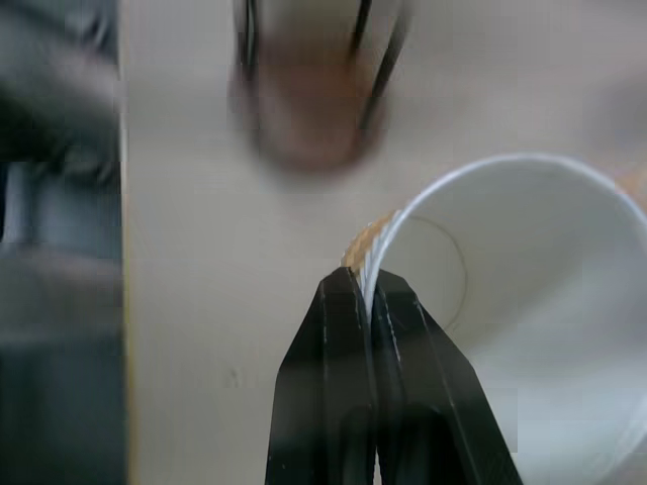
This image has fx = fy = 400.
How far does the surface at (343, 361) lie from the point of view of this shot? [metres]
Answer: 0.063 metres
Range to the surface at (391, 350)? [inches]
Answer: 2.6 inches
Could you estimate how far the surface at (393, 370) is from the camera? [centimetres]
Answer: 6.3 centimetres
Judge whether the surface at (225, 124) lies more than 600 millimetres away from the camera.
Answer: nope
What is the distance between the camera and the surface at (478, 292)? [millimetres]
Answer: 135 millimetres
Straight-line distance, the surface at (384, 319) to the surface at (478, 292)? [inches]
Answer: 3.1 inches
